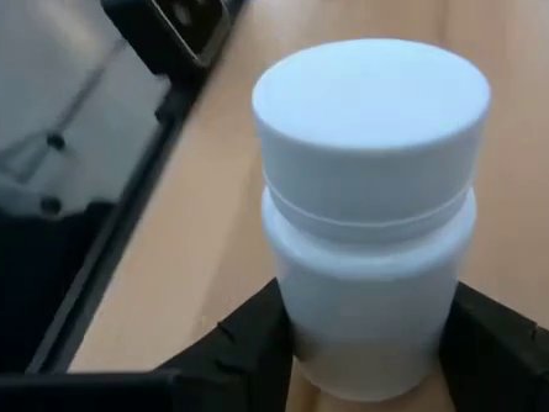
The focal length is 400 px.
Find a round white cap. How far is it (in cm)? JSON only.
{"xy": [371, 105], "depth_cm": 5.5}
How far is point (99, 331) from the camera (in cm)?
13.2
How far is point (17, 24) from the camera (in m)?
2.227
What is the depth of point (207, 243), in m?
0.136
